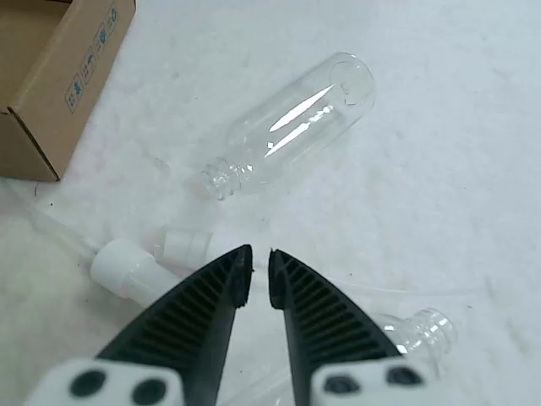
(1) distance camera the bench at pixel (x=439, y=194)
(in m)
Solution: 0.241 metres
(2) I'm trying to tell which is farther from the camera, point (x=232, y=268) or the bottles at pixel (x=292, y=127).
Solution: the bottles at pixel (x=292, y=127)
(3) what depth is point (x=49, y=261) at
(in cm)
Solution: 19.6 centimetres
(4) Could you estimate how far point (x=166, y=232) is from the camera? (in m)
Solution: 0.207 metres
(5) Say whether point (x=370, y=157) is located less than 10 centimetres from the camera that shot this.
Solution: no
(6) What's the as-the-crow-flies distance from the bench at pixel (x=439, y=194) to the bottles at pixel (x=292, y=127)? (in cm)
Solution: 10.4 centimetres
